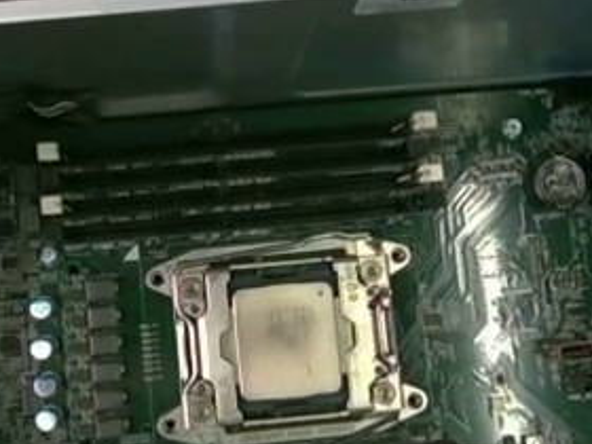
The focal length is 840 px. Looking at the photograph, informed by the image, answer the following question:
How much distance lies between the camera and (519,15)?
0.837 feet

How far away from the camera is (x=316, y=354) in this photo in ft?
1.048

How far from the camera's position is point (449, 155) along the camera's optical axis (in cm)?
33.9

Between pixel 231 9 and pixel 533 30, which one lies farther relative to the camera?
pixel 533 30

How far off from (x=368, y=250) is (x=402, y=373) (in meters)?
0.049

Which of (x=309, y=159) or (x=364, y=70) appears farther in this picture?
(x=309, y=159)

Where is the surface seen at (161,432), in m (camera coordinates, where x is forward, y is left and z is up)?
(0.317, 0.051, -0.080)

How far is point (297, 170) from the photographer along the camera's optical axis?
1.084ft

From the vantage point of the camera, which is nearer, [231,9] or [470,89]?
[231,9]

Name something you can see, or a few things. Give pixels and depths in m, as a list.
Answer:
- cpu cover (178,316): 0.319 m

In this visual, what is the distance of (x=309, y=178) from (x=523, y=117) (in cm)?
9.1

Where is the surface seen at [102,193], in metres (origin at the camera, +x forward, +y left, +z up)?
(0.321, 0.075, 0.011)

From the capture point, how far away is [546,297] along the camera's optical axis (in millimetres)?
338

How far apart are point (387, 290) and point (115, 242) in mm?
107

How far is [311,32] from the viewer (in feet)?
0.818

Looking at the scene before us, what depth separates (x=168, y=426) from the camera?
1.041 ft

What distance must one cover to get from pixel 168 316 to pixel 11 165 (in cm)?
8.5

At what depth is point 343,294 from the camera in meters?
0.324
